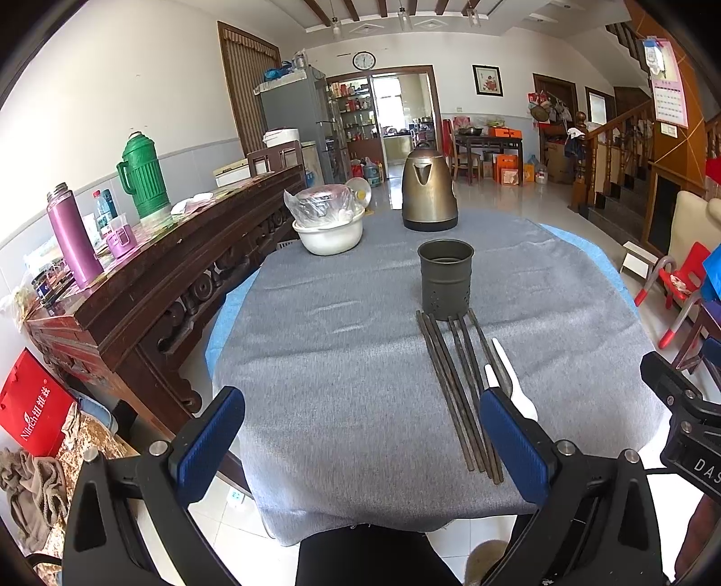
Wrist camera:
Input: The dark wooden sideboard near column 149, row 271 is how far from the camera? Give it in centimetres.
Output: approximately 34.3 centimetres
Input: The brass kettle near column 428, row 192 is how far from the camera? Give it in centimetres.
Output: approximately 59.7 centimetres
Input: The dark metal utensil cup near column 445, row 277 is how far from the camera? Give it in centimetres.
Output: approximately 34.2 centimetres
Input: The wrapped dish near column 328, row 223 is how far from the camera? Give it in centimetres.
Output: approximately 57.5 centimetres
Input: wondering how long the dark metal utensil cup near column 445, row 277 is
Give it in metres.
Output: approximately 0.117 metres
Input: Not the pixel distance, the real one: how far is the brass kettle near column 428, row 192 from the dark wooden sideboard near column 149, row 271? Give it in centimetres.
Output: approximately 59.9 centimetres
